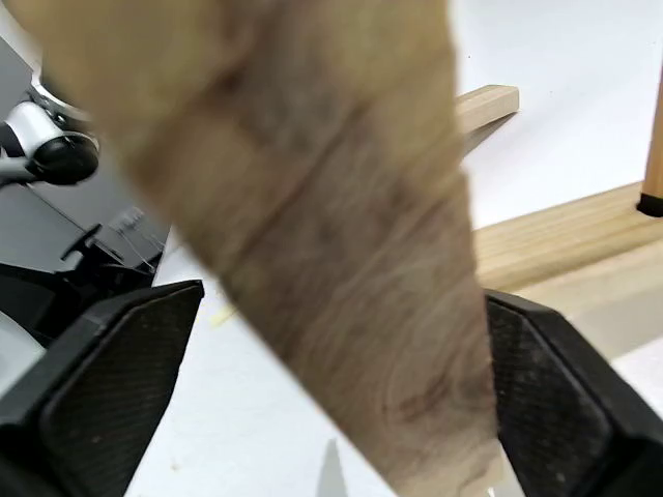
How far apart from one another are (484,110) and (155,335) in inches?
11.48

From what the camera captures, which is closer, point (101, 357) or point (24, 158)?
point (101, 357)

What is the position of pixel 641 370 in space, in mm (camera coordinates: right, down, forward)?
(117, 38, 116)

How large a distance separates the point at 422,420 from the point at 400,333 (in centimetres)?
2.6

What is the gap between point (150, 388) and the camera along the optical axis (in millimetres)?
73

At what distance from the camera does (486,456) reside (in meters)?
0.086

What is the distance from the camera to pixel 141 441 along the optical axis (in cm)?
6.9

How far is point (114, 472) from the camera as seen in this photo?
2.41 inches

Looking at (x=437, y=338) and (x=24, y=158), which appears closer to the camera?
(x=437, y=338)

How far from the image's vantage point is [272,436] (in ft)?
0.576

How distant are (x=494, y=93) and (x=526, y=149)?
0.223 feet

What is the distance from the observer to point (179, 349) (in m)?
0.086

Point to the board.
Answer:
(311, 206)

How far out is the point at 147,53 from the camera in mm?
45

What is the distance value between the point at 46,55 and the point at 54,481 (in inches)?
2.55

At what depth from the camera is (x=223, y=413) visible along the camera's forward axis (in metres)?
0.202

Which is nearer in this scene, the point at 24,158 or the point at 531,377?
the point at 531,377

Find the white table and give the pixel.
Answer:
(580, 62)

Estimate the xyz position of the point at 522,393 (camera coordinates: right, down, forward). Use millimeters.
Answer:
(41, 27, 67)
